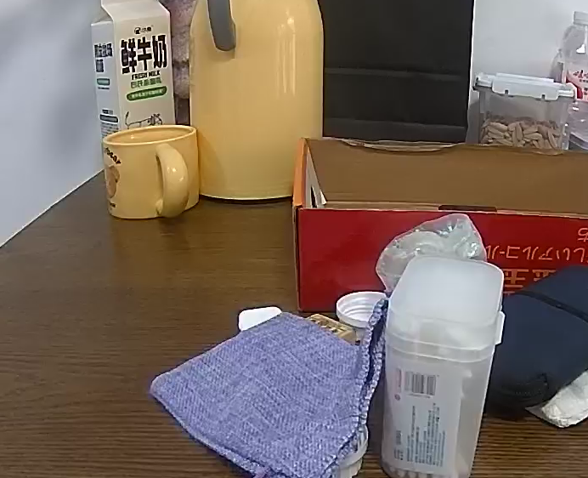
is the milk carton at [133, 65] closer than 40 cm to the camera
(yes/no)
no
What distance is the snack container at [520, 111] from the camera at, in cm?
70.6
In terms of depth, which comes first from the camera: the dark navy case at [566, 337] or the black paper bag at [396, 21]?
dark navy case
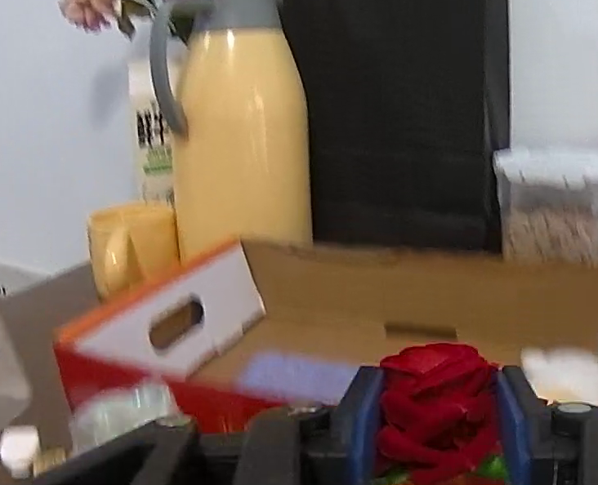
is the orange cardboard box at [439, 292] closer than 30 cm to the camera
(yes/no)
no
What distance is the red rose at [434, 413] from the camera at, in cm?
13.2
In terms of depth, which comes first from the camera: the point at [423, 249] or the point at [571, 193]?
point at [571, 193]
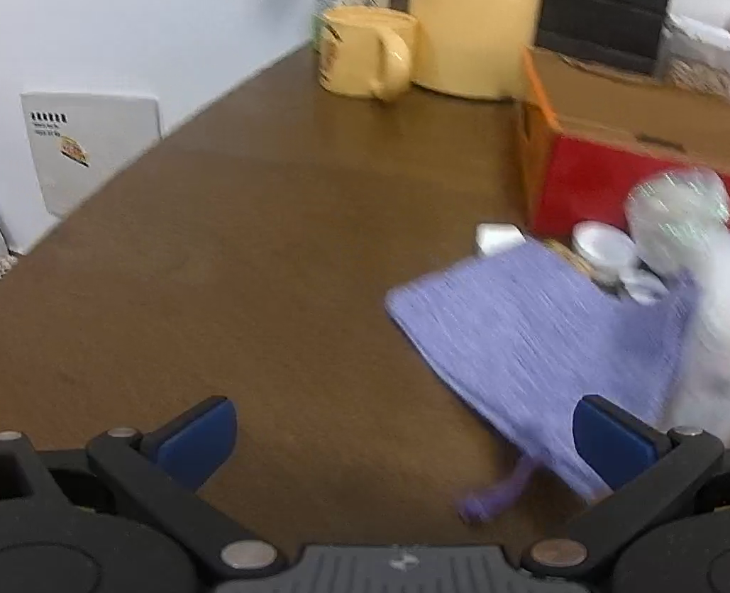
is the purple cloth pouch at [522, 328] closer than 15 cm to the camera
(yes/no)
no
What distance is the point at [394, 126] from the camera at, in cm?
44.5
In terms of depth, which comes first from the camera: the point at [511, 211] or the point at [309, 337]?
point at [309, 337]
